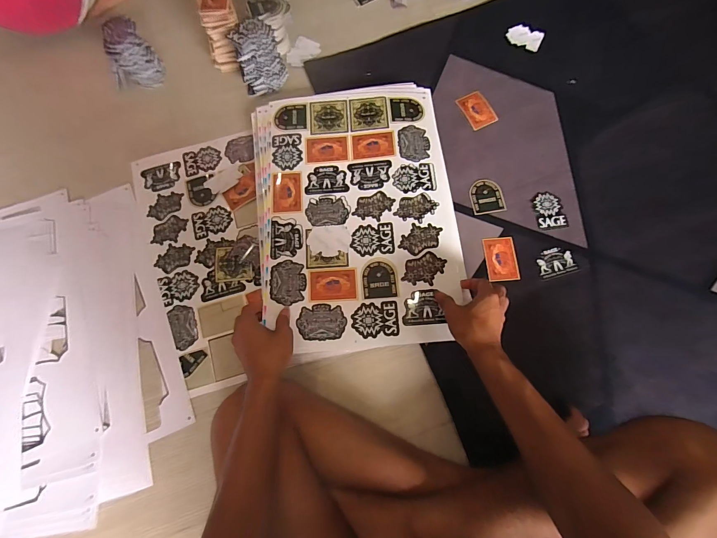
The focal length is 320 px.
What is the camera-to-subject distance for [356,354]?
1.837 feet

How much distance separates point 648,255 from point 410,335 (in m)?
0.42

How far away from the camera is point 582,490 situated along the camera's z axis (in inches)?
12.35

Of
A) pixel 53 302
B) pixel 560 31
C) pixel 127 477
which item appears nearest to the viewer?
pixel 127 477

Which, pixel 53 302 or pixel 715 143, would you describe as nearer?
pixel 715 143

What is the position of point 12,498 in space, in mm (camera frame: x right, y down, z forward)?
(-533, 354, 495)

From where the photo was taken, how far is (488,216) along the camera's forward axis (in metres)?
0.60

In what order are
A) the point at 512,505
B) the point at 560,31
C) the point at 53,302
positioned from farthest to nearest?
the point at 560,31
the point at 53,302
the point at 512,505

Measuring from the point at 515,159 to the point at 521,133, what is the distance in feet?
0.18

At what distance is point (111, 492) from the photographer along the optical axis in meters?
0.51

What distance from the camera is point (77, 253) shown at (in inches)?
23.72

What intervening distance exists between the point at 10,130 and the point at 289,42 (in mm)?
598

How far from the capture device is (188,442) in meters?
0.53

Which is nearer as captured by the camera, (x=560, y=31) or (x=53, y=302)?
(x=53, y=302)

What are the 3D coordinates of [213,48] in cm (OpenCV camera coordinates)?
(-29.4, -44.7, 65.1)

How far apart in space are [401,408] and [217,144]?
61.8 centimetres

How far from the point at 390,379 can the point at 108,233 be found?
59.3 cm

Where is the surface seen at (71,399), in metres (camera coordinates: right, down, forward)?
(-0.485, 0.220, 0.544)

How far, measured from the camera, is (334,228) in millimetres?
570

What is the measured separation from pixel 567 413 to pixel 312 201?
0.53 m

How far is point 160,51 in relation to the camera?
2.289 feet

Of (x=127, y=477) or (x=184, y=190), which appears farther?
(x=184, y=190)

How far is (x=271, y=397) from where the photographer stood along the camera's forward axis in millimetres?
408
